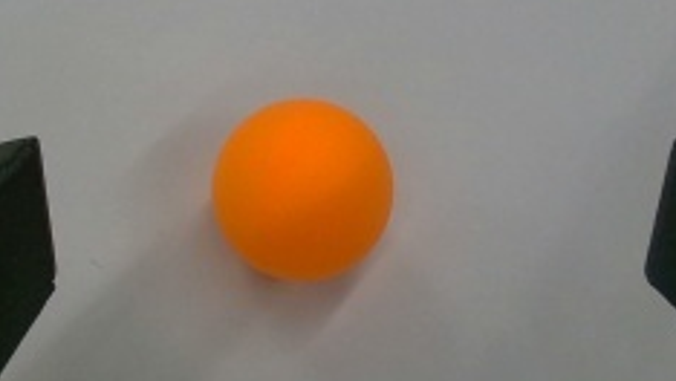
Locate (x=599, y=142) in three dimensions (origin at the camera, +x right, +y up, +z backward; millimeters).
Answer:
(79, 15, -199)

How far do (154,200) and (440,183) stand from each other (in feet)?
0.255

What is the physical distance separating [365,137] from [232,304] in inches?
1.98

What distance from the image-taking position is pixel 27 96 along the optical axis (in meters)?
0.152

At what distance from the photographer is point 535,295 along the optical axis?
17.2 cm

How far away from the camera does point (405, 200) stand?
0.172 meters

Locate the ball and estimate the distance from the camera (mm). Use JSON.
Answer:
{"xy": [301, 191], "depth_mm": 129}

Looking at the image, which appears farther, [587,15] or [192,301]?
[587,15]

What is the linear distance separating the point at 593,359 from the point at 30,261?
0.142 metres

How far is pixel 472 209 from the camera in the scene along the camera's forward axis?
0.580 feet

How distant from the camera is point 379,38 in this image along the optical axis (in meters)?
0.190

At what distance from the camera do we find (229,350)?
0.472 ft

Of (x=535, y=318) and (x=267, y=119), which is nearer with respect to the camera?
(x=267, y=119)

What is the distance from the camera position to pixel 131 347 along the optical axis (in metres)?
0.138

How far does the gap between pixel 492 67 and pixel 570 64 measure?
29 mm

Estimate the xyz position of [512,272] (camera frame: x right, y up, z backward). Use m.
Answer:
(0.046, -0.022, -0.173)

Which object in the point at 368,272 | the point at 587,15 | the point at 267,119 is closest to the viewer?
the point at 267,119

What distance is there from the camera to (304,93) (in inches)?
6.91
